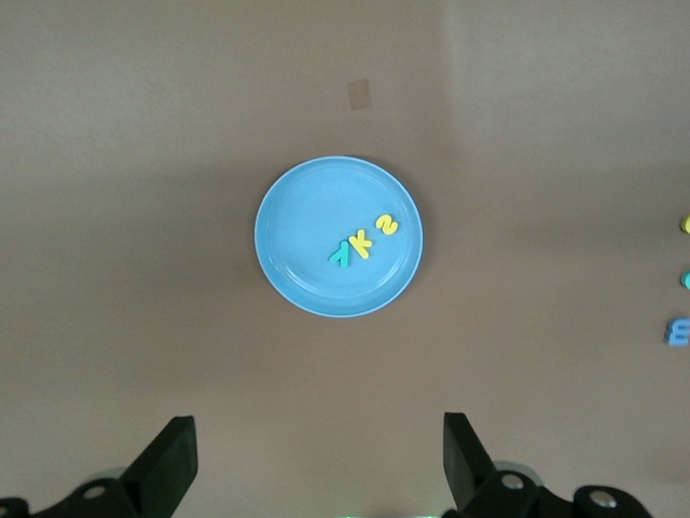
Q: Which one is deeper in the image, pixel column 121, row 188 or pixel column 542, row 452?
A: pixel column 542, row 452
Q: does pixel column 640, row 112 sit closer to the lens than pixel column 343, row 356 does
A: yes
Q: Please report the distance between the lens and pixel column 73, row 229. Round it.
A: 52 centimetres
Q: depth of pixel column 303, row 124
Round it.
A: 47 centimetres
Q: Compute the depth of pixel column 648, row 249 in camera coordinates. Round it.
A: 50 centimetres
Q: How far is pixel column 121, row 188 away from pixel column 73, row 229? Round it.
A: 9 centimetres
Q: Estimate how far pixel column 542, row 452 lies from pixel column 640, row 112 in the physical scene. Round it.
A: 47 centimetres
